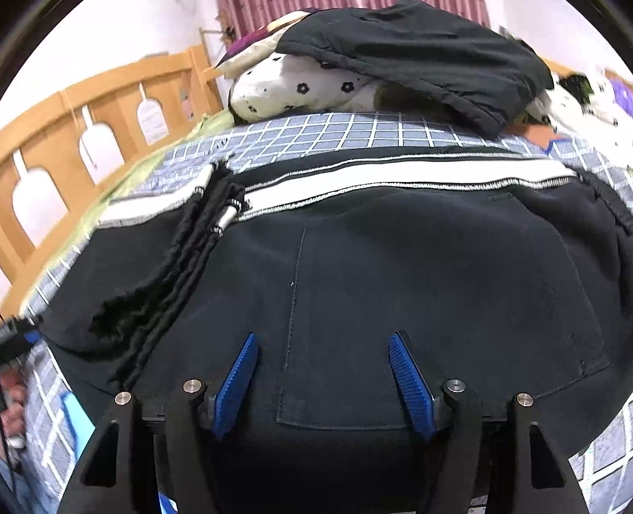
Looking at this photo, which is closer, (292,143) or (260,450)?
(260,450)

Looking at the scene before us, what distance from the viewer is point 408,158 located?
20.2cm

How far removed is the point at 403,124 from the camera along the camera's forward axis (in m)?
0.357

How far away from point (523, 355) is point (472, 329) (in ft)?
0.100

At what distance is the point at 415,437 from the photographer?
0.231ft

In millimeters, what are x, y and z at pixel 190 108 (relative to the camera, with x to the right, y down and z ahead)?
(-528, -632, 838)

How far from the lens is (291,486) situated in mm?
66

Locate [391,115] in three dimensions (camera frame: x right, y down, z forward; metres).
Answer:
(0.133, -0.259, 0.395)

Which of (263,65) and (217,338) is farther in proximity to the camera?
(263,65)

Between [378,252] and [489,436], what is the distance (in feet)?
0.363

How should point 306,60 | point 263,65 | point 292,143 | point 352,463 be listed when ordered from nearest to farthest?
point 352,463, point 292,143, point 306,60, point 263,65

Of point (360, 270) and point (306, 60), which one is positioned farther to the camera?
point (306, 60)

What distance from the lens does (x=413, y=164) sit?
195 millimetres

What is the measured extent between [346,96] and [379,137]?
201mm

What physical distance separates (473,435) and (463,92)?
41.3 cm

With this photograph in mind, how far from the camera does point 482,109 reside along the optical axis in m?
0.268

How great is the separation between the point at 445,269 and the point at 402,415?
0.076m

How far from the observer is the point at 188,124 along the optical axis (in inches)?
33.11

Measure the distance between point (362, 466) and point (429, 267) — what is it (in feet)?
0.330

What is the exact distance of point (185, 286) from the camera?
6.31 inches

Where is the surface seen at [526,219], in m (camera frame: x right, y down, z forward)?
(0.134, -0.026, 0.120)

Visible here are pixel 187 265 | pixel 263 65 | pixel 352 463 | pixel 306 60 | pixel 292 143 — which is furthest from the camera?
pixel 263 65

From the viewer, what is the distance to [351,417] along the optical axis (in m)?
0.083
